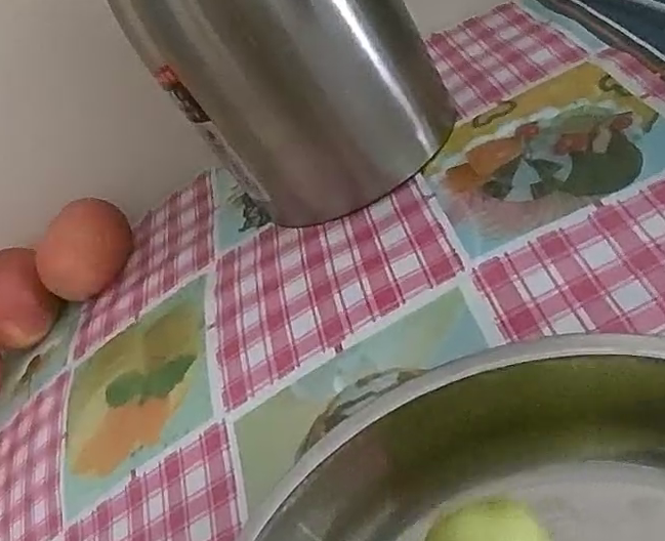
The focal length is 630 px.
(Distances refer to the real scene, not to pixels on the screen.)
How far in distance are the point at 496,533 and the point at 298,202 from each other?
226 millimetres

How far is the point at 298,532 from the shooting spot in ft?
0.615

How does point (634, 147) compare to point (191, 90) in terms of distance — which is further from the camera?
point (191, 90)

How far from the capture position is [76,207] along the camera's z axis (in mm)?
432

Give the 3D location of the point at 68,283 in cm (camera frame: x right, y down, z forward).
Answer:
(-19.1, -0.3, 42.7)

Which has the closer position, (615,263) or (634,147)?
(615,263)

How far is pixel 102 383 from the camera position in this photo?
358mm

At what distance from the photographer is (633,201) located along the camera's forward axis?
23.8 centimetres

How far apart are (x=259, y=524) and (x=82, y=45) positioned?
37.5 centimetres

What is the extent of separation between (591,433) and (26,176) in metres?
0.450

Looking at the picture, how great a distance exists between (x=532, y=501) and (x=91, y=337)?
1.065 feet

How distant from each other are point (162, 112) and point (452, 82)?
21.0cm

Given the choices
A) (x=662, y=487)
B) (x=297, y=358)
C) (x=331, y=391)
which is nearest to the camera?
(x=662, y=487)

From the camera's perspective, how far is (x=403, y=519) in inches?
7.44

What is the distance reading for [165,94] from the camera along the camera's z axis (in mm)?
448

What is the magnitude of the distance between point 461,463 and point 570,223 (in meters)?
0.116

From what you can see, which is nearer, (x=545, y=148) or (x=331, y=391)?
(x=331, y=391)

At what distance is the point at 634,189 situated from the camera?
243 millimetres

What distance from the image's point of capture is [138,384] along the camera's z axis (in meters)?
0.334

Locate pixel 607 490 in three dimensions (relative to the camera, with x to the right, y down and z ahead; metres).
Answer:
(0.080, 0.063, 0.163)

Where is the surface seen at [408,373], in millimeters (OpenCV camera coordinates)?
(29, 40, 239)

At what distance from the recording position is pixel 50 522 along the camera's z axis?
1.023ft

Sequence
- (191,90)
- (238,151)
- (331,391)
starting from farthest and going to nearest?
1. (238,151)
2. (191,90)
3. (331,391)
